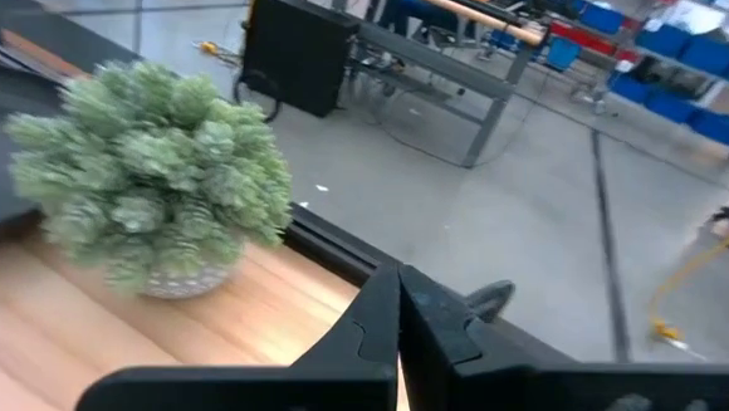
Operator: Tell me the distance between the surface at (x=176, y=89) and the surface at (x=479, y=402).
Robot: Close to 9.3 in.
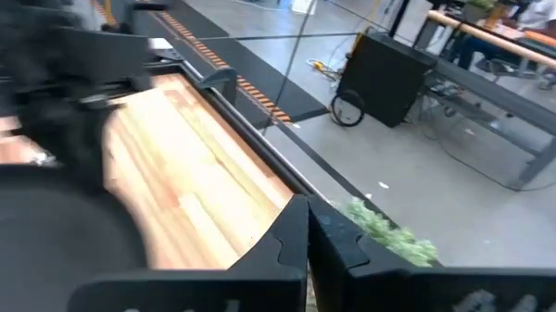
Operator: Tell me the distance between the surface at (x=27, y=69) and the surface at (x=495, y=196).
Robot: Close to 96.3 in.
